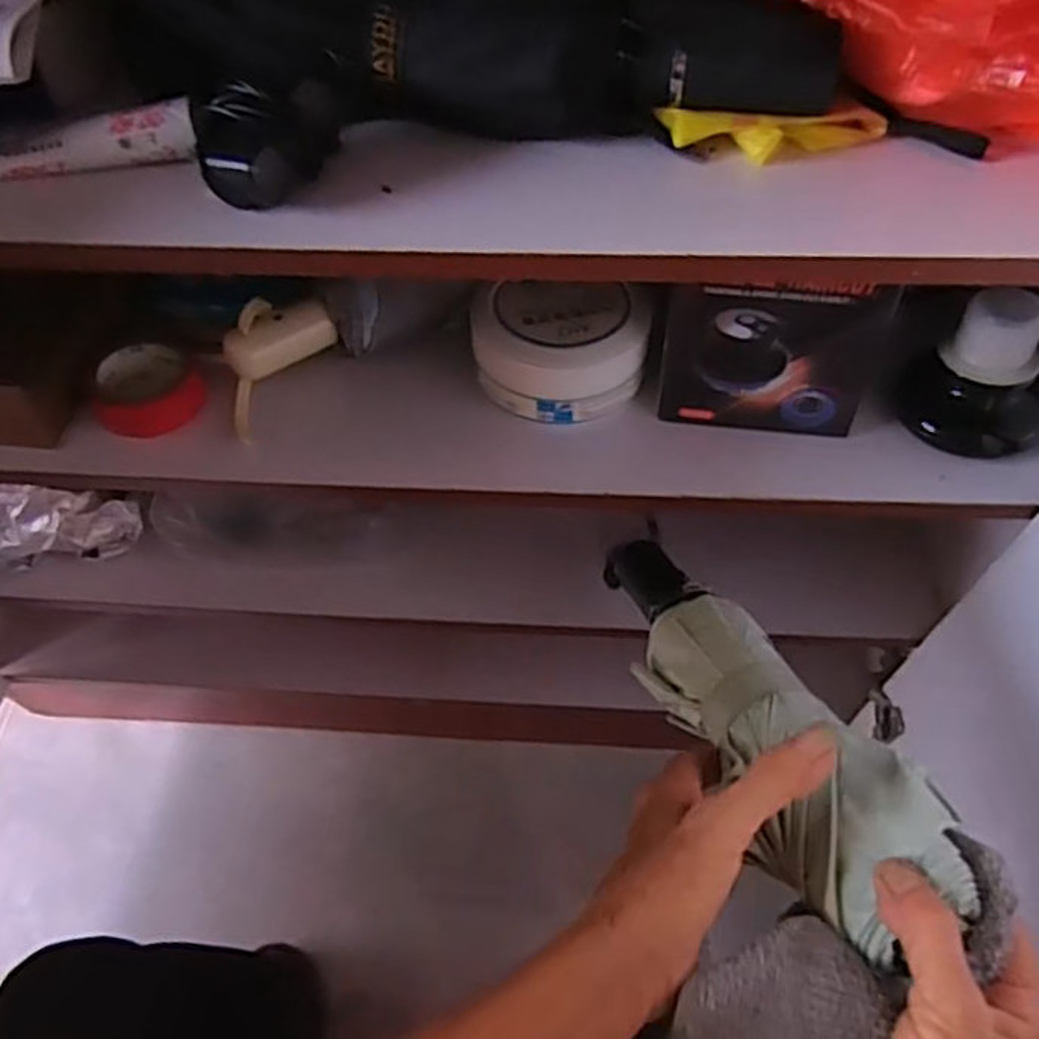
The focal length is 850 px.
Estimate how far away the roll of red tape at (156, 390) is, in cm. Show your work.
Edges: (93, 390), (206, 390)
Actual span ≈ 6.7 cm
Span in the image = 206 - 93 = 113 px
Depth = focal length * actual span / span in the image = 850 * 6.7 / 113 = 50.4 cm
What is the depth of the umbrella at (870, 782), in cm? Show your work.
Edges: (604, 563), (981, 911)
Actual span ≈ 25.2 cm
Span in the image = sqrt((981 - 604)^2 + (911 - 563)^2) = 513 px
Depth = focal length * actual span / span in the image = 850 * 25.2 / 513 = 41.8 cm
